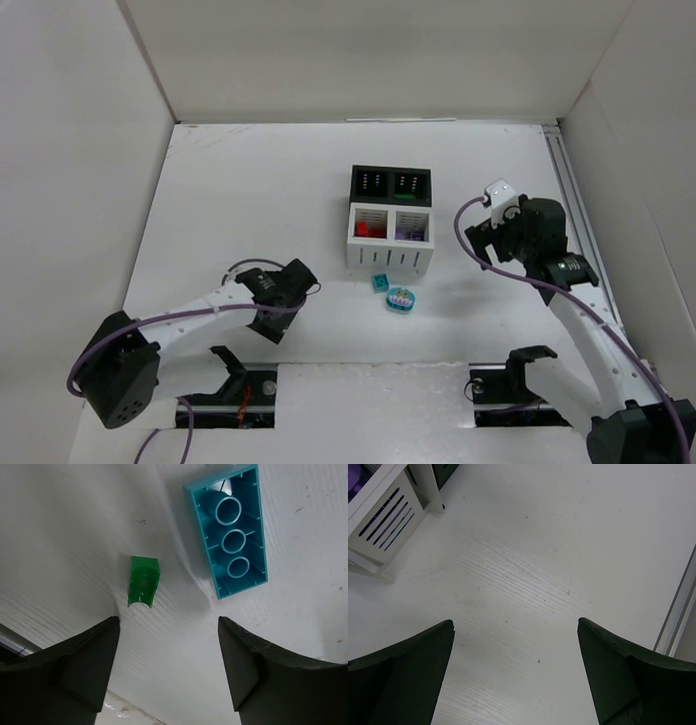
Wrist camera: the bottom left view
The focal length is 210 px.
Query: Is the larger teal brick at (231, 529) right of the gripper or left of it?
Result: Right.
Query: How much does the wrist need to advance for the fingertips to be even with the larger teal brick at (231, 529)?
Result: Approximately 12 mm.
